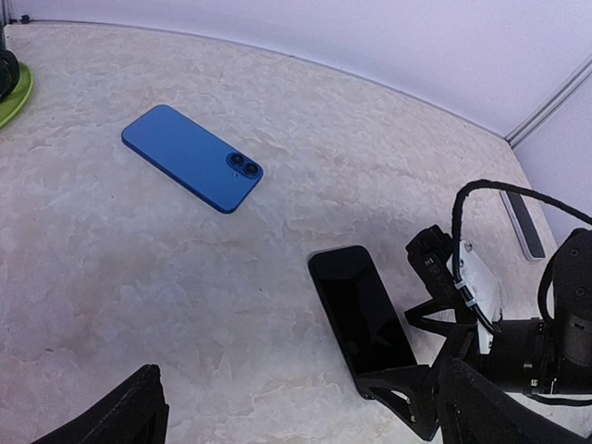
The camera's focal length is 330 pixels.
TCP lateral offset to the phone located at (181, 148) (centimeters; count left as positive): +12
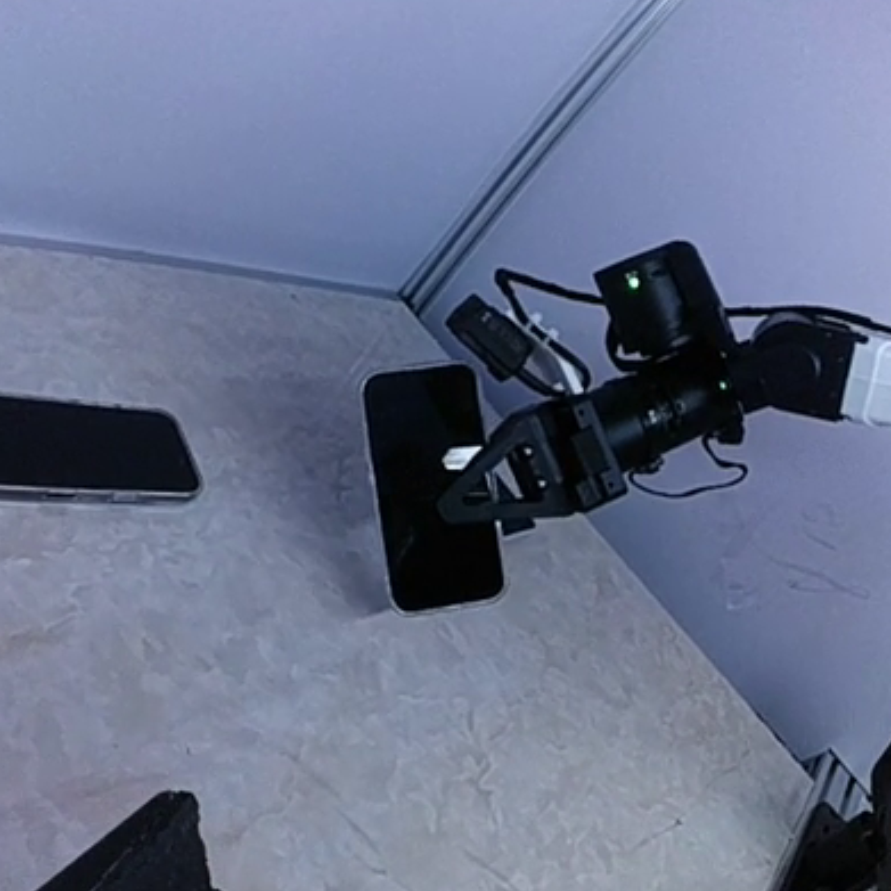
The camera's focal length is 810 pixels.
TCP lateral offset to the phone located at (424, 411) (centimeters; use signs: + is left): +7
